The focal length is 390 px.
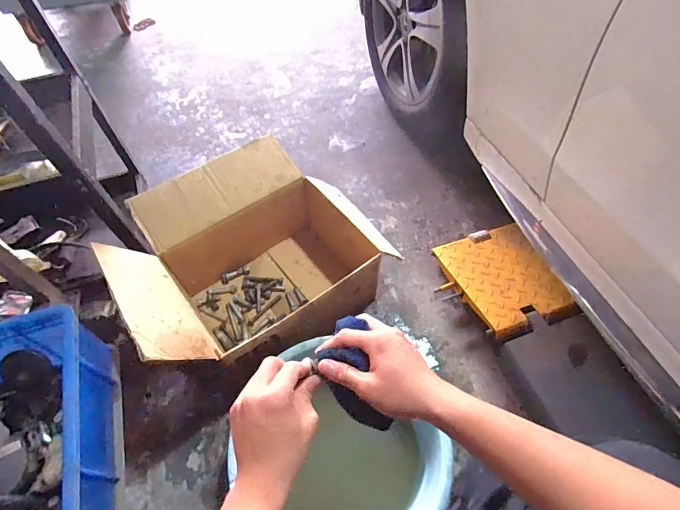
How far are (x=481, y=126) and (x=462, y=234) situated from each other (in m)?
0.312

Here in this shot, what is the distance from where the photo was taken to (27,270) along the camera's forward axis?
0.790 m

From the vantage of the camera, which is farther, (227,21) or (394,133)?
(227,21)

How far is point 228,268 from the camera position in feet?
3.532

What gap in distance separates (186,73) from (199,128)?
416 millimetres

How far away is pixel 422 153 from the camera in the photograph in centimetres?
134.1

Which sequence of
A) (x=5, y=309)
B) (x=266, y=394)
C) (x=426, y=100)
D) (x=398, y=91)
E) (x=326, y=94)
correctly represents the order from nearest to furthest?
(x=266, y=394) → (x=5, y=309) → (x=426, y=100) → (x=398, y=91) → (x=326, y=94)

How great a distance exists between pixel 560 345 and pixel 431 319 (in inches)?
11.49

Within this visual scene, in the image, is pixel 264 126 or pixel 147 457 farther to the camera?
pixel 264 126

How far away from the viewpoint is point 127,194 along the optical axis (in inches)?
44.37

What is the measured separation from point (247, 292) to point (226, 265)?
0.103 meters

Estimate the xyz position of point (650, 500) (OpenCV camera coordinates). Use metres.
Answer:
(0.238, 0.188, 0.298)

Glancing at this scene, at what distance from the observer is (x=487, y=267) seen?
3.356 ft

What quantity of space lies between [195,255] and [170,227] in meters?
0.114

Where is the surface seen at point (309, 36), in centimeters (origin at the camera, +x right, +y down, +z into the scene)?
(-14.5, -104.3, 186.0)

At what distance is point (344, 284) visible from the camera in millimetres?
862

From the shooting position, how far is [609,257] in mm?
743

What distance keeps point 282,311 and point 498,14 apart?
83.8cm

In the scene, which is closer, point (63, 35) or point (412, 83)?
point (412, 83)

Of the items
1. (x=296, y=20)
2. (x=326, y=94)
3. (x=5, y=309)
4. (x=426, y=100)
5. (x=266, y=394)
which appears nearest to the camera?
(x=266, y=394)

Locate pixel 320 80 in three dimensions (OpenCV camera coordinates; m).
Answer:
(-0.080, -0.729, 1.629)

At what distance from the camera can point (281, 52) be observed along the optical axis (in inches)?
70.38

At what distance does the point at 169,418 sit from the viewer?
0.886m
